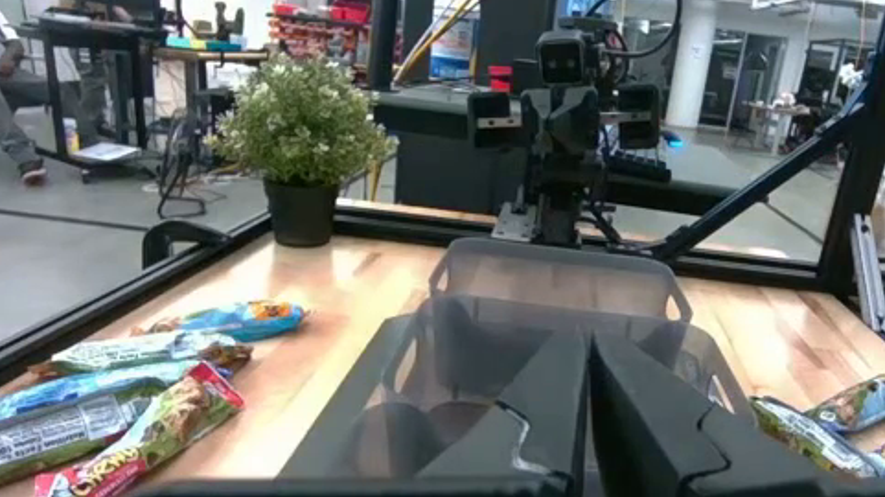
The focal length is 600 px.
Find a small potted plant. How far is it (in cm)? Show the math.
Position in the image: (300, 133)
Edge pixels: (262, 176), (368, 103)
Apparent span = √((368 − 262)² + (176 − 103)²) = 129 px
True span ≈ 15.0 cm
Depth = focal length × true span ÷ apparent span = 600 × 15.0 ÷ 129 = 69.8 cm
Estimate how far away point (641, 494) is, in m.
0.072
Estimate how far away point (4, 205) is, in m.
2.653
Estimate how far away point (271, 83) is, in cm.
65.9
